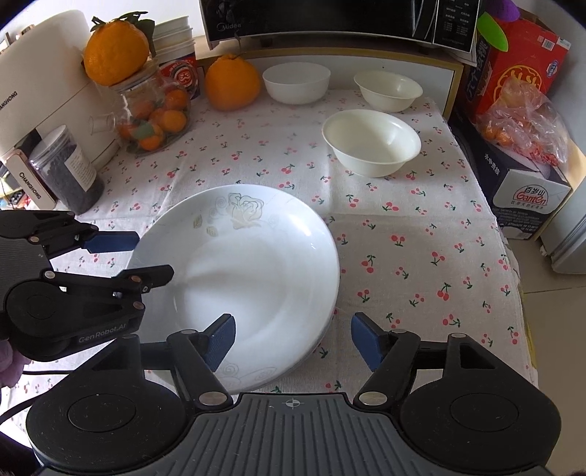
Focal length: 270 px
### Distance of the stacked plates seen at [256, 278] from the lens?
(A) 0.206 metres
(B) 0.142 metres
(A) 0.206 metres

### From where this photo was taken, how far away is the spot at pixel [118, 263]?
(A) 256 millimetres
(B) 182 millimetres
(A) 256 millimetres

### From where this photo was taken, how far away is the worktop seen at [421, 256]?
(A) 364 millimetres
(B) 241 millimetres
(B) 241 millimetres

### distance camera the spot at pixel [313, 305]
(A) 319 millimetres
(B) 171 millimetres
(B) 171 millimetres

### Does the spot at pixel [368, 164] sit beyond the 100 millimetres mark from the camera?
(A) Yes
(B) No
(A) Yes

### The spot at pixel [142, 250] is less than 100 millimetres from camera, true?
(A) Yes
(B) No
(B) No

